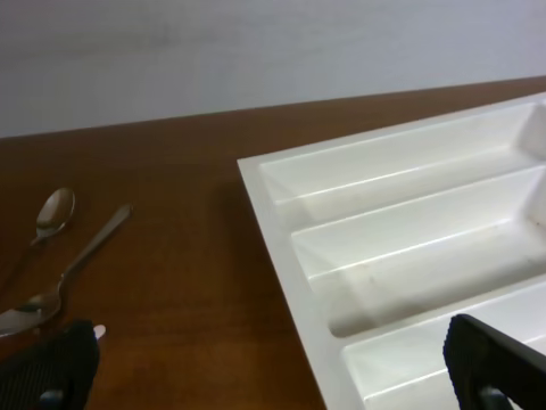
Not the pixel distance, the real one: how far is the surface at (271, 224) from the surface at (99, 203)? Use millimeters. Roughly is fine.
roughly 252 mm
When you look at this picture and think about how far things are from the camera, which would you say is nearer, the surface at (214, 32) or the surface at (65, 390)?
the surface at (65, 390)
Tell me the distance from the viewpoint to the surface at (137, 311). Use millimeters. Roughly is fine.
roughly 304 mm
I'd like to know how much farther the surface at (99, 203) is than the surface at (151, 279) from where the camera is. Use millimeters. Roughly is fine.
roughly 110 mm
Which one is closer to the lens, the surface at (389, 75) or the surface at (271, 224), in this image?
the surface at (271, 224)
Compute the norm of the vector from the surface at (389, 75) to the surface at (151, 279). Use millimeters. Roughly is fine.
roughly 477 mm
